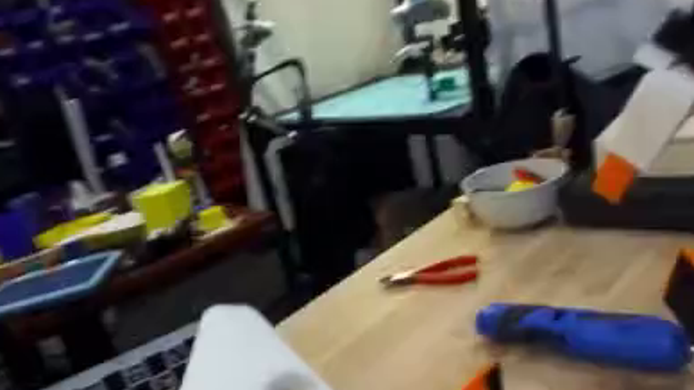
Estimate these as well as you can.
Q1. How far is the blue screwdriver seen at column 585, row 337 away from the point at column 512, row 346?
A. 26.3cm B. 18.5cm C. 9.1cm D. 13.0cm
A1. C

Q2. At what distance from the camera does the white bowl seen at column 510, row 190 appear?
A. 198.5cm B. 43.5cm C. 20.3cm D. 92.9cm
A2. D

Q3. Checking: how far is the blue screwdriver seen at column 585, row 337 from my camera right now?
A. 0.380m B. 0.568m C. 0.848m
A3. B

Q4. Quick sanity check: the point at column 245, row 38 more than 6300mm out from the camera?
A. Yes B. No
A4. B

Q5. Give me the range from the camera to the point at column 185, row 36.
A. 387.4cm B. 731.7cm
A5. A

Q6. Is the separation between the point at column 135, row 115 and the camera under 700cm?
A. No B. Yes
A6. B

